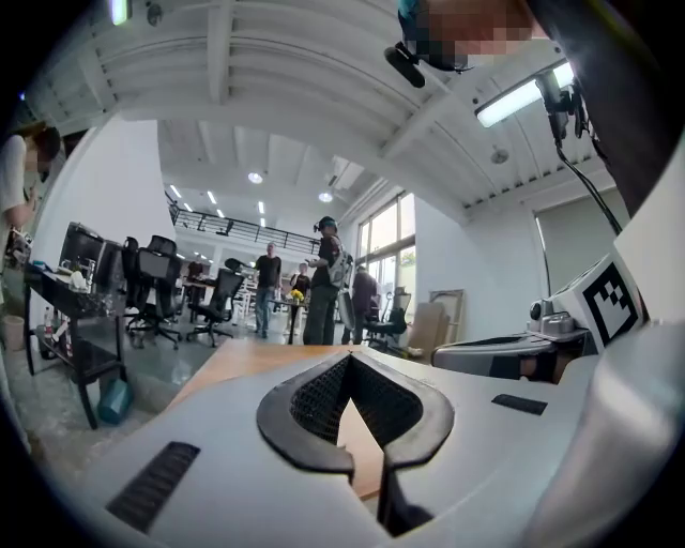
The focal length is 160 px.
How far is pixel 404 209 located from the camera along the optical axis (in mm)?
4615

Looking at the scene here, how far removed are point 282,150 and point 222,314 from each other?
201.99 inches

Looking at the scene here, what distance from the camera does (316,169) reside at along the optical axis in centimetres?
500.7

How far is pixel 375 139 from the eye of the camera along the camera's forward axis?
1.51m

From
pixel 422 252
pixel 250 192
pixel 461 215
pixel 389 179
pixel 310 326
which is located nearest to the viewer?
pixel 310 326

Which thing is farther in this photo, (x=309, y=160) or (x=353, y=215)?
(x=353, y=215)

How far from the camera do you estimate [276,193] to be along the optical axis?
19.526ft

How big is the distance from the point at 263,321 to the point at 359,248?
15.381 feet

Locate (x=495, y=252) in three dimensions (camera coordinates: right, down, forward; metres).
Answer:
(2.311, -0.324, 1.978)

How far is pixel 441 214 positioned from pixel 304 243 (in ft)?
17.17

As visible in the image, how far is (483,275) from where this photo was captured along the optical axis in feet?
6.94

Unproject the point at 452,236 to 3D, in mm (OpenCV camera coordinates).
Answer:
(2035, -710, 2745)

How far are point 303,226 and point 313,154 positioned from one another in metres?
2.93

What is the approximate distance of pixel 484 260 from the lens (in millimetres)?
2130

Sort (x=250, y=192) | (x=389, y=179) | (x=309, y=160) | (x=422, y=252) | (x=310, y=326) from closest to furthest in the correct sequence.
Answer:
(x=310, y=326) → (x=389, y=179) → (x=422, y=252) → (x=309, y=160) → (x=250, y=192)

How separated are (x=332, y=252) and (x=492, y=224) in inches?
102.28

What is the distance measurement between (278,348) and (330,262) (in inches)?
36.81

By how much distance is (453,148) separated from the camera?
1379mm

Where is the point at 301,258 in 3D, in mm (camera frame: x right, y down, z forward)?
(-1807, -580, 6342)

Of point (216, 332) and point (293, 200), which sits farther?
point (293, 200)

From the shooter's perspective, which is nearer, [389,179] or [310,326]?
[310,326]

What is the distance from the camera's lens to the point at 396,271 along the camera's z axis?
174.16 inches

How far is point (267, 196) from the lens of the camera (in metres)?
5.89
